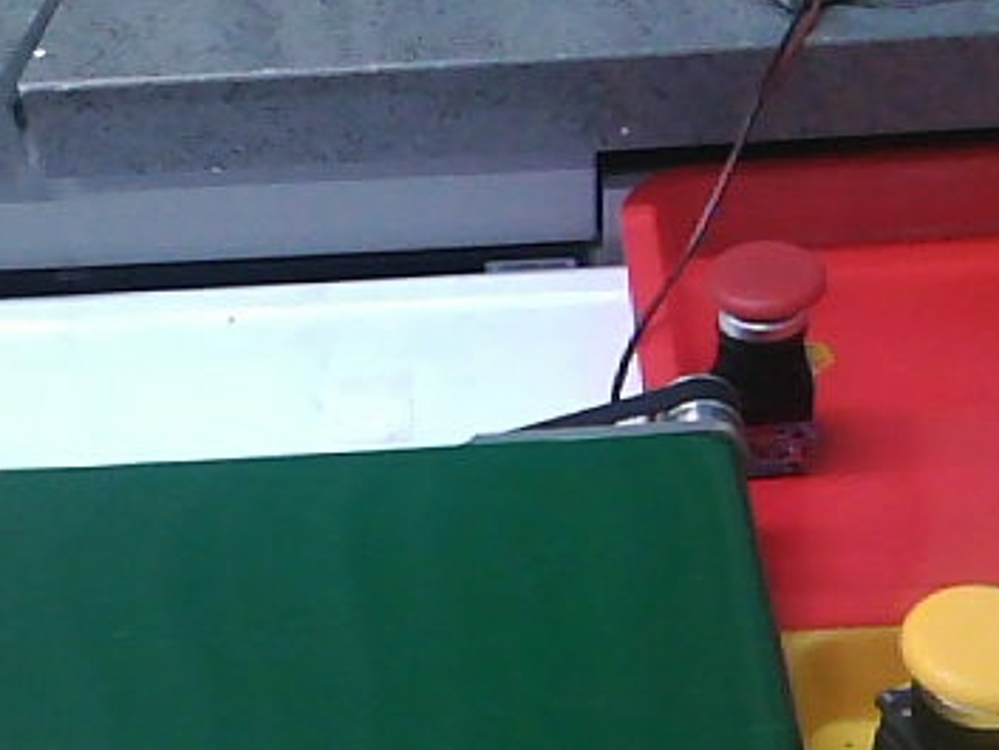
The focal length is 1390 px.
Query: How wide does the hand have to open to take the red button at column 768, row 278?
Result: about 3.5 cm
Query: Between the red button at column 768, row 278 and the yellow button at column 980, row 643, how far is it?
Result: about 15.8 cm
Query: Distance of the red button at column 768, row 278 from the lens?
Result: about 43.9 cm
